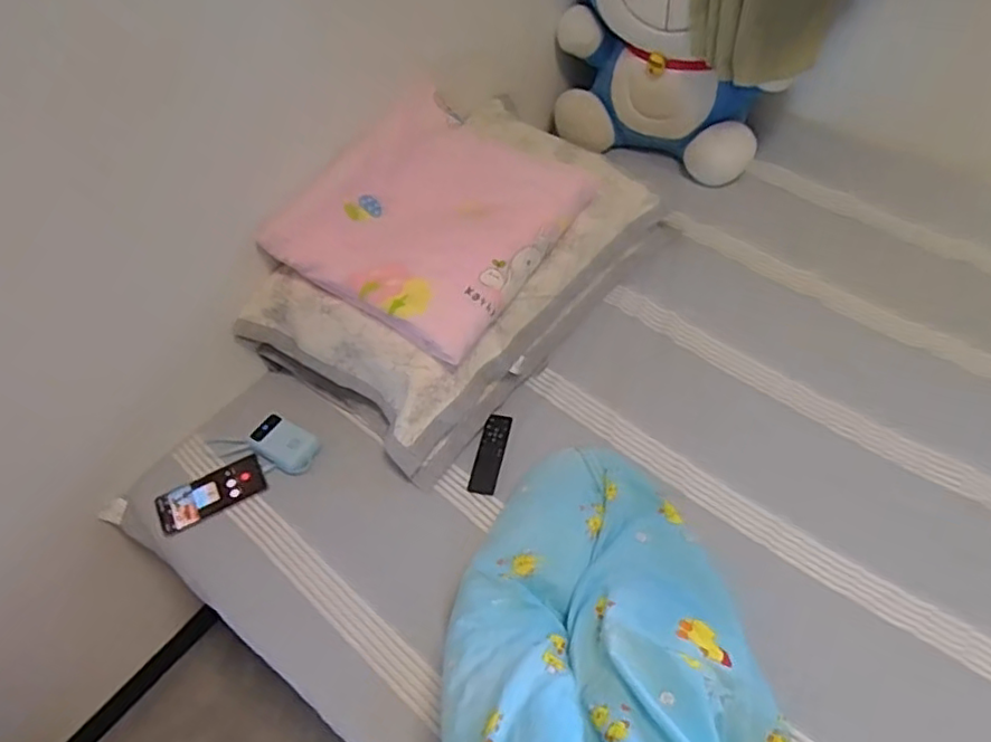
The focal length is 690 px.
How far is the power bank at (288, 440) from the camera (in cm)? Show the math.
Edges: (253, 430), (311, 464)
Actual size parallel to the image plane ~ 10.9 cm
Size in the image = sqrt((311 - 253)**2 + (464 - 430)**2) = 67 px
Depth = focal length * actual size / size in the image = 690 * 10.9 / 67 = 112.3 cm
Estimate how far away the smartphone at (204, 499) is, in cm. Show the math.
Edges: (158, 519), (263, 470)
Actual size parallel to the image plane ~ 18.0 cm
Size in the image = sqrt((263 - 158)**2 + (519 - 470)**2) = 116 px
Depth = focal length * actual size / size in the image = 690 * 18.0 / 116 = 107.1 cm
